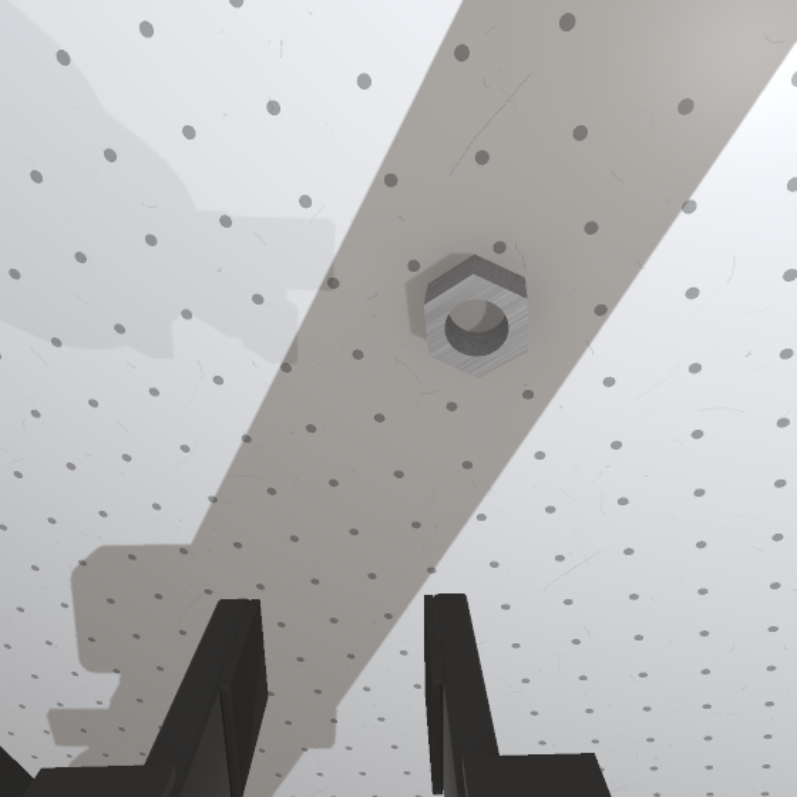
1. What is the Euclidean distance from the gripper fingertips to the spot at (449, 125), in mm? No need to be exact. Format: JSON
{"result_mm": 146}
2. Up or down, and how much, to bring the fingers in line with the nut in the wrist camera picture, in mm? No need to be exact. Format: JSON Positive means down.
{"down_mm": -36}
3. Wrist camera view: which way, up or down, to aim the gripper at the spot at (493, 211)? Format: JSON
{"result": "up"}
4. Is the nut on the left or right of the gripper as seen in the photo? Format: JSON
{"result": "right"}
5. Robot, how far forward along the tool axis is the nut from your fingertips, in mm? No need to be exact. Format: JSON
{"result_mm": 110}
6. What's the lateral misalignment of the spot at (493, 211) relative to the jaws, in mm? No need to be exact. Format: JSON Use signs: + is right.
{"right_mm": 41}
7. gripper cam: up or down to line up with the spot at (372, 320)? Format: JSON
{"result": "up"}
